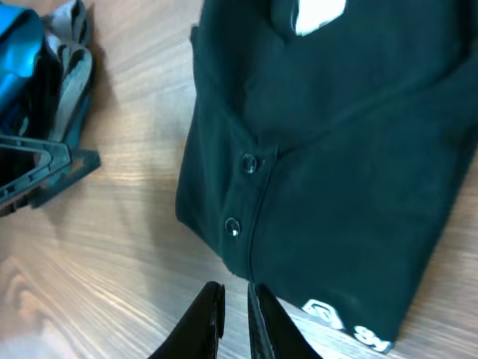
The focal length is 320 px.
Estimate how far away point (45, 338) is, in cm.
51.6
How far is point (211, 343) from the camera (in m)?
0.073
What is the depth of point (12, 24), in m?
0.417
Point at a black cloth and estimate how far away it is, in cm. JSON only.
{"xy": [344, 111], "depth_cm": 17.6}
